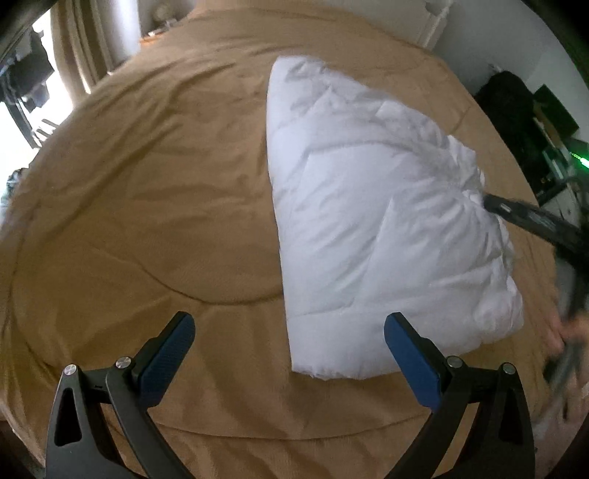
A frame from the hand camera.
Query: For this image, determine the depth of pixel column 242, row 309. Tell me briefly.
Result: Roughly 20.2 centimetres.
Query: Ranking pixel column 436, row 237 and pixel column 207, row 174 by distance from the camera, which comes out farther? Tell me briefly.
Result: That would be pixel column 207, row 174.
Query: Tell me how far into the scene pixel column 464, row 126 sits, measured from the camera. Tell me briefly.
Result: 44.8 centimetres, roughly.
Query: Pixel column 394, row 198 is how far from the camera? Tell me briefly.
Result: Maybe 15.6 centimetres.
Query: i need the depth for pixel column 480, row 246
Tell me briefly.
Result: 14.6 centimetres, roughly.
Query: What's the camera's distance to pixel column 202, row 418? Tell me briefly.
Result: Roughly 15.0 centimetres.
